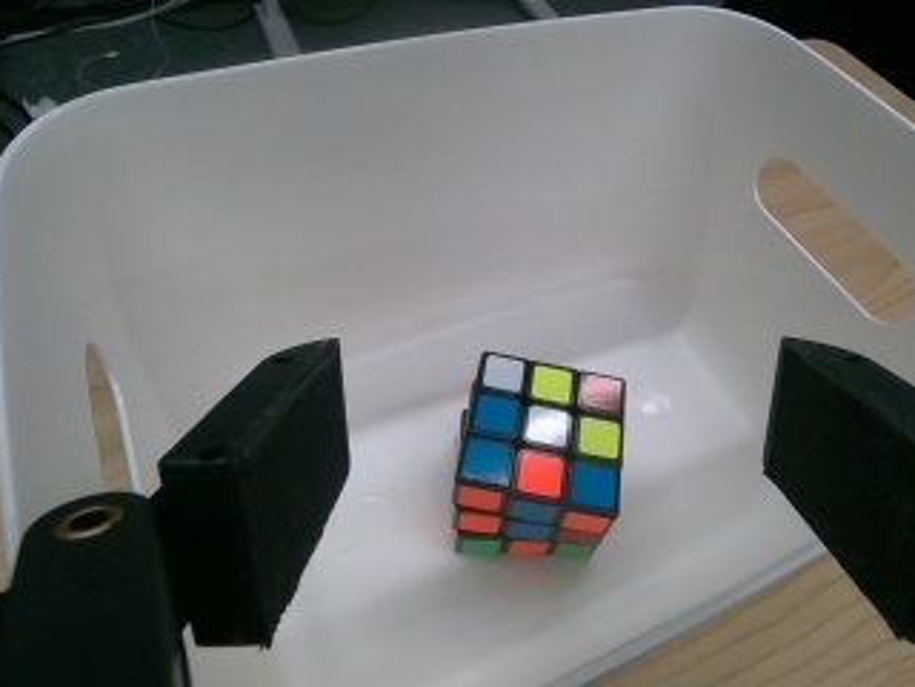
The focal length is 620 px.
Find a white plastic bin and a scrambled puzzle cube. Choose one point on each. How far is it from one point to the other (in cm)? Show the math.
White plastic bin: pixel (444, 196), depth: about 25.0 cm
Scrambled puzzle cube: pixel (541, 433), depth: about 21.8 cm
Gap across the image: about 9.8 cm
Depth gap = 25.0 - 21.8 = 3.2 cm
Total distance = sqrt(gap across the image^2 + depth gap^2) = sqrt(9.8^2 + 3.2^2) = 10.3 cm
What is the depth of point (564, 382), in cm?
23.2
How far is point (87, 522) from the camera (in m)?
0.065
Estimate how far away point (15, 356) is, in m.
0.123
